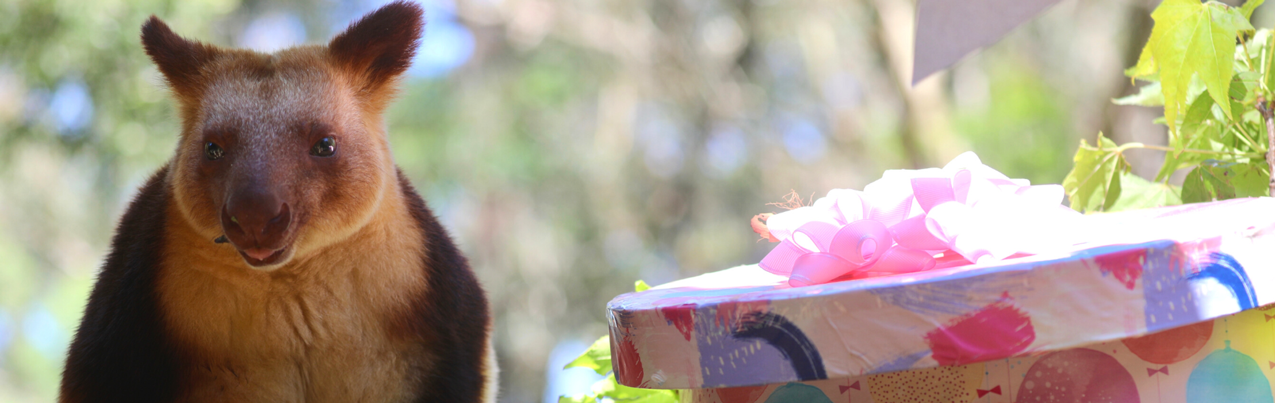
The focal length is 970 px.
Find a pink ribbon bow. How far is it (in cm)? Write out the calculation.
Location: (919, 223)
Endpoints: (761, 259), (1078, 213)
Span in the image = sqrt((1078 - 761)^2 + (259 - 213)^2) = 320 px
Real span: about 15.5 cm
Depth = focal length * real span / span in the image = 970 * 15.5 / 320 = 47.0 cm
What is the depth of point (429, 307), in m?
0.529
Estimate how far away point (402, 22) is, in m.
0.527
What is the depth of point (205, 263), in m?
0.490
